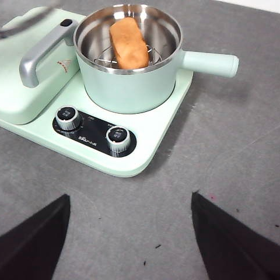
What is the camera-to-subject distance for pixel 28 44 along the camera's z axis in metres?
0.447

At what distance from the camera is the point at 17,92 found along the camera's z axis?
0.383 meters

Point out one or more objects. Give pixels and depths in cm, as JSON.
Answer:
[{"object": "potato", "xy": [129, 42], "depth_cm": 37.4}]

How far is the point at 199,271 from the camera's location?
0.334 meters

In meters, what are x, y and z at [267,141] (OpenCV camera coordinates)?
(0.210, 0.002, 0.445)

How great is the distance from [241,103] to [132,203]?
0.906ft

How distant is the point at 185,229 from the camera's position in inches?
14.28

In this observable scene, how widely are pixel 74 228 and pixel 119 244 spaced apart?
0.066m

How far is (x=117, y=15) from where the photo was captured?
416 mm

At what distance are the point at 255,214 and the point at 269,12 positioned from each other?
528 millimetres

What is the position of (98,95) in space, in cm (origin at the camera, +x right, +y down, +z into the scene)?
(-6.2, -6.7, 38.9)

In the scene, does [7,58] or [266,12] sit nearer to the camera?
[7,58]

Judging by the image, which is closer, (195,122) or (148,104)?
(148,104)

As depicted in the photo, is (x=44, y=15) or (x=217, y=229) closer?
(x=217, y=229)

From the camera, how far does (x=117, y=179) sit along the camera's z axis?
1.324ft

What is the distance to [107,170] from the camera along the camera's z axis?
36.6 cm

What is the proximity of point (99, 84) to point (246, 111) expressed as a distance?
0.898 feet

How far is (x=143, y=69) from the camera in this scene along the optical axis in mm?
338
